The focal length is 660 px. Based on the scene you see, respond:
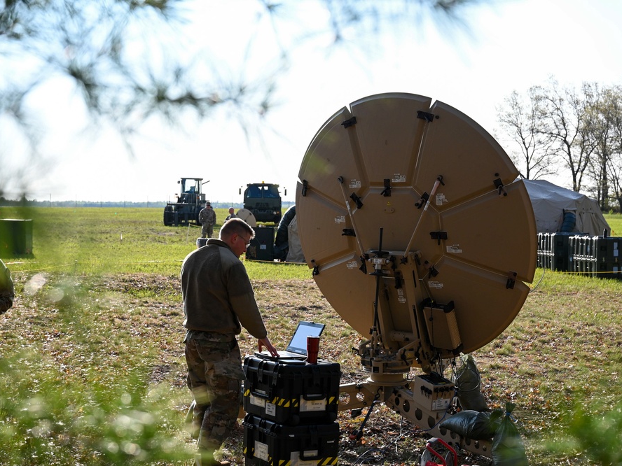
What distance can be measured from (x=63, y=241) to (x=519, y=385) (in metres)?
7.64

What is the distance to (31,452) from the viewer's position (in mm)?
1463

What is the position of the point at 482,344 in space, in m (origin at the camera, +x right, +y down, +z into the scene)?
(1.61, 1.05, 6.19)

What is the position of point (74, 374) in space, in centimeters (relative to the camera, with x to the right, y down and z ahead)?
(-58, 35, 160)

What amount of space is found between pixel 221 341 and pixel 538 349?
6827mm

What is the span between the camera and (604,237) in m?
19.3

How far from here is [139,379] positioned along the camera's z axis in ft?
4.99

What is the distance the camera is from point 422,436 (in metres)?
6.42

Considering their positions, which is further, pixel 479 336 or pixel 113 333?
pixel 479 336

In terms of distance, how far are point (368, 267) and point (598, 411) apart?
5312 millimetres

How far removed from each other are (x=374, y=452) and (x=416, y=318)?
1286 millimetres

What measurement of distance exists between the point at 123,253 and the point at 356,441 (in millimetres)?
4852

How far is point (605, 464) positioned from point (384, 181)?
518cm

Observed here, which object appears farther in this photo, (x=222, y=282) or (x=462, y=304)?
(x=462, y=304)

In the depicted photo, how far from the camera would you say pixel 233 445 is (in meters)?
5.99

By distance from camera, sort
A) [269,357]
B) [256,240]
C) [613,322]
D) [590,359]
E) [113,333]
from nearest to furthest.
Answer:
1. [113,333]
2. [269,357]
3. [590,359]
4. [613,322]
5. [256,240]

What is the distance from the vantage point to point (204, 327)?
506cm

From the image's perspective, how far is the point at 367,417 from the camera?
20.1 ft

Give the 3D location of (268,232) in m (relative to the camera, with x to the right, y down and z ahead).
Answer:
(-1.42, -0.01, 22.05)

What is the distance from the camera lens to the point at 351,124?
6.22m

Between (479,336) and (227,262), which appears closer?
(227,262)

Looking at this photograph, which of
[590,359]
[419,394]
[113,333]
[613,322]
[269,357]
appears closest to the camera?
[113,333]

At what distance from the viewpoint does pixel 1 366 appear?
5.55 ft
